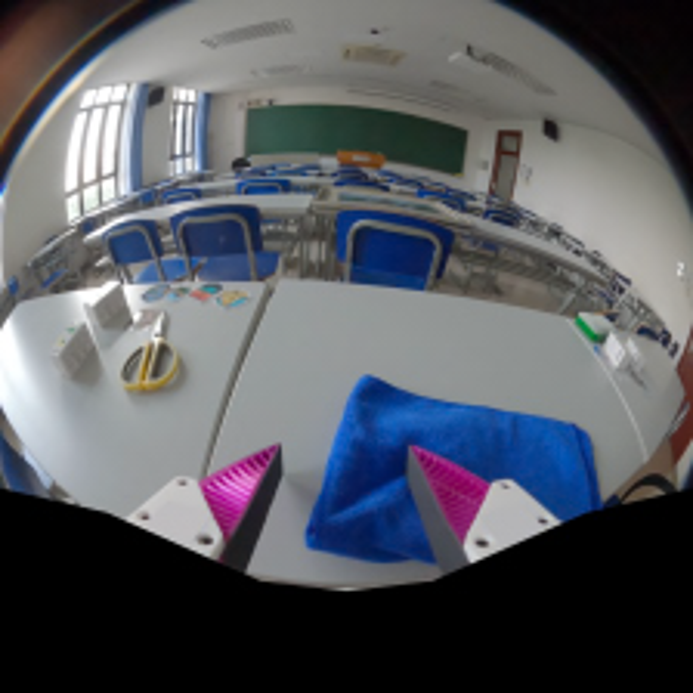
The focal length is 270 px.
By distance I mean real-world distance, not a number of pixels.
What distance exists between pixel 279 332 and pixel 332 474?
0.196 m

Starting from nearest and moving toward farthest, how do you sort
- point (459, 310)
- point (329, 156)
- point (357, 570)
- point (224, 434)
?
point (357, 570) → point (224, 434) → point (459, 310) → point (329, 156)

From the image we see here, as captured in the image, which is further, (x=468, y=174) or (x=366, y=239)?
(x=468, y=174)

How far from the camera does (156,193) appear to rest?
8.578 feet

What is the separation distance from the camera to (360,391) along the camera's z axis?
0.235m

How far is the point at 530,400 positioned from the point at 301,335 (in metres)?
0.292

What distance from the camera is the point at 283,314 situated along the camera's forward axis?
0.353 meters

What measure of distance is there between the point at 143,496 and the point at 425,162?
721.2 cm

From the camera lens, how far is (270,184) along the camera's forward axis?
1.564 m

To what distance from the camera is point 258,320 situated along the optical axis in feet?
1.153

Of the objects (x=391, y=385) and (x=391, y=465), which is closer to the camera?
(x=391, y=465)

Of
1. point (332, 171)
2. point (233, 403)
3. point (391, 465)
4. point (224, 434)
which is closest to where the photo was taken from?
point (391, 465)

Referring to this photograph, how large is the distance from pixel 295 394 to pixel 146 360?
0.186 metres

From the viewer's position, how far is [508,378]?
0.964ft

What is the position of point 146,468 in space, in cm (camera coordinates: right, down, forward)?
(-17.3, 10.7, 16.6)

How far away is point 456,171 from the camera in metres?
5.376

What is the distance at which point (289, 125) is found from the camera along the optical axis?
4634 mm

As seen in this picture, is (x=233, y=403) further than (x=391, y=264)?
No

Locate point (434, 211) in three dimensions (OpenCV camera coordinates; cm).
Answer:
(37.7, -57.5, 102.2)

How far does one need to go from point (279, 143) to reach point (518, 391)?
6965 millimetres

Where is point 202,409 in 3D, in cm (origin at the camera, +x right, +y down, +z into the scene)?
(-13.6, 6.1, 22.5)

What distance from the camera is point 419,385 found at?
27.6cm

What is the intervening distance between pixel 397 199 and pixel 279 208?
22.69 inches
